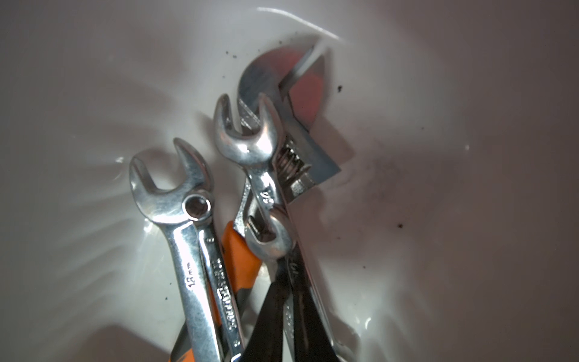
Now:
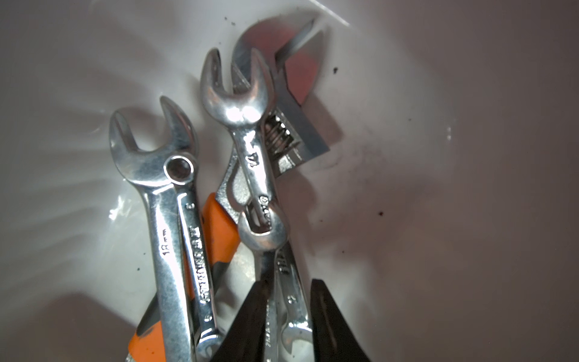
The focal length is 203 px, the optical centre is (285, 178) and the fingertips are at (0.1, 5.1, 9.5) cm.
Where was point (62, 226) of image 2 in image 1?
[95, 267]
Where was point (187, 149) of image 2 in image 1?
[202, 186]
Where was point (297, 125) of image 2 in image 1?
[306, 150]
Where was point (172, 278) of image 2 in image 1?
[199, 308]
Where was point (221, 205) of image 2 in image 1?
[239, 234]
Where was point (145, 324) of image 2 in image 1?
[178, 351]
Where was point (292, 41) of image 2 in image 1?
[294, 68]
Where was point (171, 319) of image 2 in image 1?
[201, 348]
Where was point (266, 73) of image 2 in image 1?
[274, 114]
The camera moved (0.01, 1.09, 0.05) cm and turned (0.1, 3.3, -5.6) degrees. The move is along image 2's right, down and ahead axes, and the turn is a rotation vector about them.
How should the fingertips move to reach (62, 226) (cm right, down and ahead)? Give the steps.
In image 1: (95, 267)
Lens distortion: small, but non-square pixels can throw off triangulation
Depth by eye ≈ 9.9 cm
Right of the camera = (x - centre x) × depth / focal length = (62 - 285) × 9.9 / 203 = -10.9 cm
Down from the camera = (y - centre y) × depth / focal length = (226 - 178) × 9.9 / 203 = 2.3 cm
From the fingertips = (right, down, depth) - fingertips = (-10.9, 2.3, 9.9) - (0.1, 5.1, 9.5) = (-11.0, -2.8, 0.4) cm
Is that point where the fingertips would close? no
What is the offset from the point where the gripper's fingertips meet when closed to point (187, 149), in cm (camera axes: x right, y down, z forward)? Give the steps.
In image 1: (202, 186)
Lens distortion: small, but non-square pixels can throw off triangulation
Depth by eye ≈ 8.9 cm
Right of the camera = (x - centre x) × depth / focal length = (187 - 285) × 8.9 / 203 = -4.3 cm
Down from the camera = (y - centre y) × depth / focal length = (149 - 178) × 8.9 / 203 = -1.3 cm
From the fingertips = (right, down, depth) - fingertips = (-4.3, -1.3, 8.9) - (0.1, 5.1, 9.5) = (-4.4, -6.4, -0.6) cm
Is that point where the fingertips would close? no
